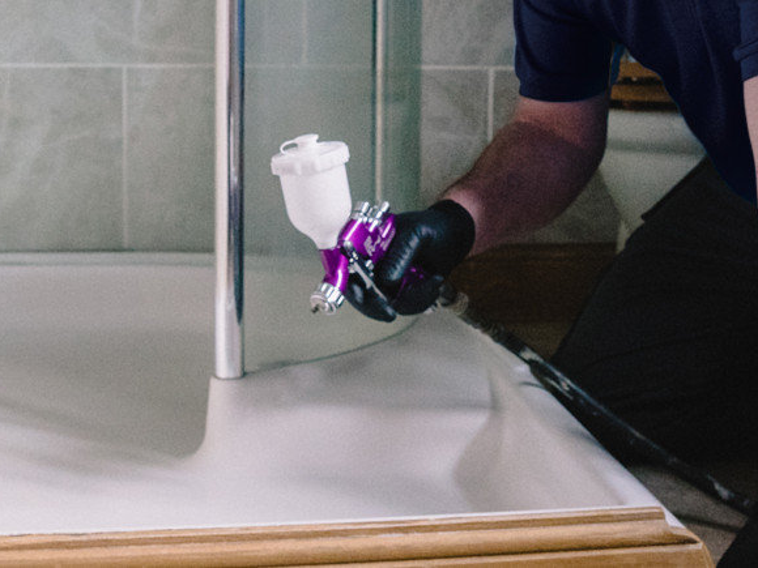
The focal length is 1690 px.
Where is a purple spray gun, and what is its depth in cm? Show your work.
Location: (331, 218)
Edges: (297, 137), (379, 298)
Size in pixels = sqrt((379 - 297)^2 + (298 - 137)^2) = 181 px
Actual size: about 16.1 cm
Depth = focal length * actual size / size in pixels = 1690 * 16.1 / 181 = 150.3 cm
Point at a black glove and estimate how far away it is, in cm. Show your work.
Location: (418, 252)
Edges: (369, 316), (463, 209)
Size in pixels = sqrt((463 - 369)^2 + (316 - 209)^2) = 142 px
Actual size: about 14.4 cm
Depth = focal length * actual size / size in pixels = 1690 * 14.4 / 142 = 171.4 cm
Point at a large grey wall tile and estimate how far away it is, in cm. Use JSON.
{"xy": [11, 158], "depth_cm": 247.4}
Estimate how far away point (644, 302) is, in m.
2.092
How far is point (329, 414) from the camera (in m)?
1.759
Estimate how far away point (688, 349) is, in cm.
203.0
